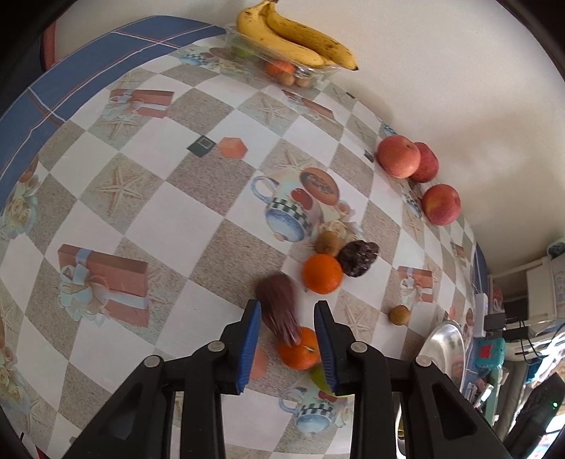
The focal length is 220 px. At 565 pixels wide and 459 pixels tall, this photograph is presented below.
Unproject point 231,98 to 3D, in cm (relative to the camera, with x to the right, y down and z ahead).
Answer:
(-6.5, -18.1, 21.1)

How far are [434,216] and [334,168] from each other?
215mm

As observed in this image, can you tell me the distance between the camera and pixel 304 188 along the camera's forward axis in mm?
220

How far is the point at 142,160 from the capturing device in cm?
15.5

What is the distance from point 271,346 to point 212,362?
0.365ft

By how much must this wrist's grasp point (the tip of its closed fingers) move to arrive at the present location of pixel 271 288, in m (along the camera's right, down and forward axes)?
(-0.011, -0.004, 0.035)

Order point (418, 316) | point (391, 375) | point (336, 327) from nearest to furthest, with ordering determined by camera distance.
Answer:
point (391, 375) < point (336, 327) < point (418, 316)

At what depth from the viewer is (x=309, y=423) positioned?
0.157 m

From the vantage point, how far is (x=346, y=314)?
0.677 feet

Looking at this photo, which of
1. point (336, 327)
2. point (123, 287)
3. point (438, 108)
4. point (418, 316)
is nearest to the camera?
point (336, 327)

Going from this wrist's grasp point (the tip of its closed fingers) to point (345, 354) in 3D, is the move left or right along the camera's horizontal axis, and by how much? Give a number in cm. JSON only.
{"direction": "right", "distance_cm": 2.3}

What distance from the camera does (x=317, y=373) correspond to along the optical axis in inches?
6.16

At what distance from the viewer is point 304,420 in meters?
0.156

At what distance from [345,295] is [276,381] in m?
0.108

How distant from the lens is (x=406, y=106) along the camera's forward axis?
1.029 ft

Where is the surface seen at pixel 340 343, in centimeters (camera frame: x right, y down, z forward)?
(2.2, 3.8, 8.0)

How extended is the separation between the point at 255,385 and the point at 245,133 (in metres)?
0.241

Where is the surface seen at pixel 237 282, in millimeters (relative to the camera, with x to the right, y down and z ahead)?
(-39, 28, 169)

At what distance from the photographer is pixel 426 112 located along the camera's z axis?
0.301 meters

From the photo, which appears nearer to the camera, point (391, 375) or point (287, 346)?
point (391, 375)

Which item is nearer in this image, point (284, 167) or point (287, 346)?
point (287, 346)

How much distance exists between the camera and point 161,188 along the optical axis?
0.521ft

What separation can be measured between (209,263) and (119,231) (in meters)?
0.082

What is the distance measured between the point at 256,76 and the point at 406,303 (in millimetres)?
390

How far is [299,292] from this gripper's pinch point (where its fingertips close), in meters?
0.061

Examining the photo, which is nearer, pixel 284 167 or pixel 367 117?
pixel 284 167

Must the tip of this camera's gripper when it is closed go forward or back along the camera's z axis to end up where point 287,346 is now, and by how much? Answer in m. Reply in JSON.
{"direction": "forward", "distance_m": 0.020}
